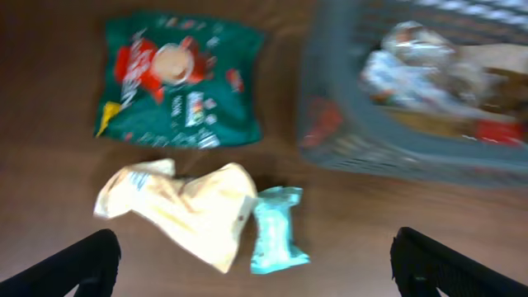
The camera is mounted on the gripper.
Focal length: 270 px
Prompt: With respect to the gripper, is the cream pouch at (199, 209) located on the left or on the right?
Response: left

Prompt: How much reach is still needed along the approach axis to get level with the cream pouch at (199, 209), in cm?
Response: 23 cm

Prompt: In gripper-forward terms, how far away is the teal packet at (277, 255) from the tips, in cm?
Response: 19 cm

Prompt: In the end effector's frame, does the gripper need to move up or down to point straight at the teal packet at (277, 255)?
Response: down

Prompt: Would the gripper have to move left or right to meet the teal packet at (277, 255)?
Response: right

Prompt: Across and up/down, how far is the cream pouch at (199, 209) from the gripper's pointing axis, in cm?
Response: 9 cm left, then 17 cm down

